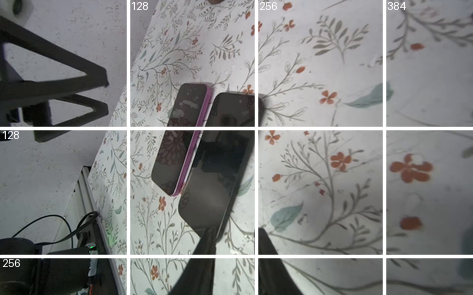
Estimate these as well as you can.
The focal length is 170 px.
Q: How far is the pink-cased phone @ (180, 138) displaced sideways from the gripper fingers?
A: Estimate: 7.2 cm to the left.
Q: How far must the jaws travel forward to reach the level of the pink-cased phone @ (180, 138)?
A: 14.5 cm from the fingertips.
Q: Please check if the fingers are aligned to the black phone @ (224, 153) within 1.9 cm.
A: Yes.
